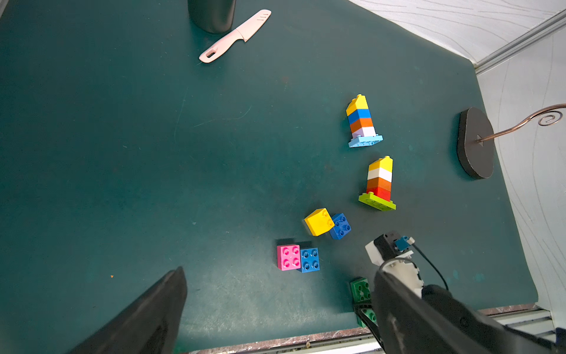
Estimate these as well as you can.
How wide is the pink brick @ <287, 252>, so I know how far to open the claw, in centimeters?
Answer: My estimate is 3.6 cm.
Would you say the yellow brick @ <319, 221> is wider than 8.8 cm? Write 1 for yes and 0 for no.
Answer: 0
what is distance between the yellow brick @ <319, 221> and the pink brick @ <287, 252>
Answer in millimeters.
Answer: approx 68 mm
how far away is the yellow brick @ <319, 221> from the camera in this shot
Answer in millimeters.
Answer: 321 mm.
